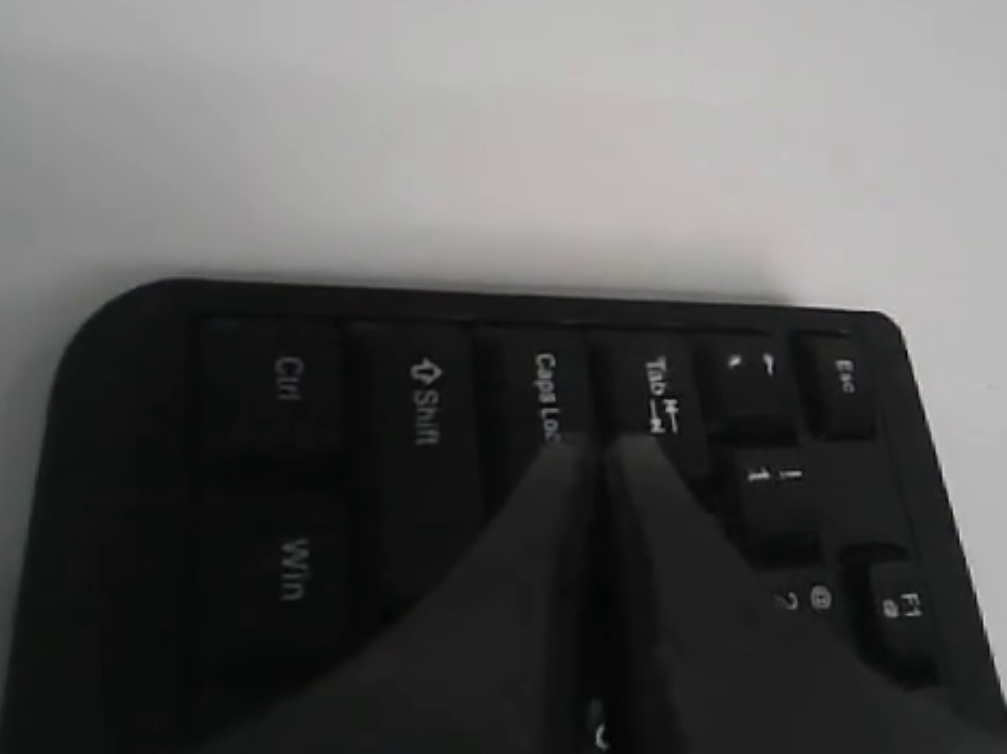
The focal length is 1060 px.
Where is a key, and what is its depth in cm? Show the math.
Position in the image: (271, 370)
Edge pixels: (202, 385), (340, 385)
Apparent span = 340 − 202 = 138 px
True span ≈ 1.8 cm
Distance = focal length × true span ÷ apparent span = 1060 × 1.8 ÷ 138 = 13.8 cm
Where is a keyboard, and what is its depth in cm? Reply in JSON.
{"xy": [275, 461], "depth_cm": 13.9}
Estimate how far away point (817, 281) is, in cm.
22.3
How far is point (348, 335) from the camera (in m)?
0.15
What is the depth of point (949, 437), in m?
0.22
